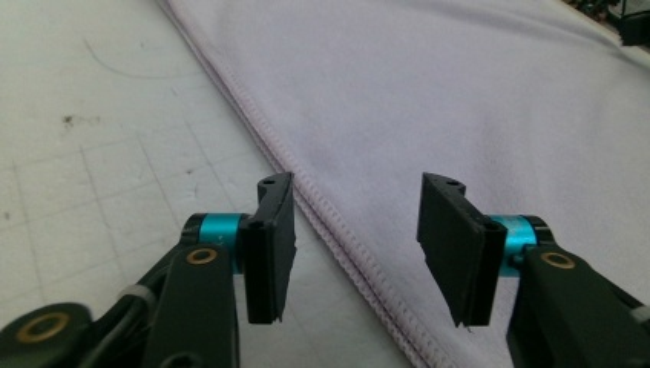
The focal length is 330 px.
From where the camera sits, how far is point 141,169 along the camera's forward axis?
12.5 centimetres

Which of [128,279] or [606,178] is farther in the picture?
[606,178]

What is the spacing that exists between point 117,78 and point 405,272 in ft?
0.490

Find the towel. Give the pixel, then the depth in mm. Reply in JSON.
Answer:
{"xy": [460, 92], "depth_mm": 208}

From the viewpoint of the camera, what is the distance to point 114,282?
99 millimetres

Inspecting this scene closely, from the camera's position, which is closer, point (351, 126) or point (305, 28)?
point (351, 126)

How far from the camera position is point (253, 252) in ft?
0.237

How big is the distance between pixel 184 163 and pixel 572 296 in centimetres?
12.6

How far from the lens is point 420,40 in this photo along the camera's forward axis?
237 millimetres

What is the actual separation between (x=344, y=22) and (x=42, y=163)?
0.624ft

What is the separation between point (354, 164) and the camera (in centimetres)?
15.3

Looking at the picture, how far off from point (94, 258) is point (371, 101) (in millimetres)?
143

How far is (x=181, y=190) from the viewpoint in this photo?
123 mm

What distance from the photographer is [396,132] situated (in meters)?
0.172

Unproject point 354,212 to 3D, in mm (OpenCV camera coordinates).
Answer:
(12, 12, 136)

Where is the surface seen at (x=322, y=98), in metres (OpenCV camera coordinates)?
(-0.001, -0.045, 0.174)

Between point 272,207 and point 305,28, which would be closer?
point 272,207

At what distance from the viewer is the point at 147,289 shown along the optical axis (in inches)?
2.57
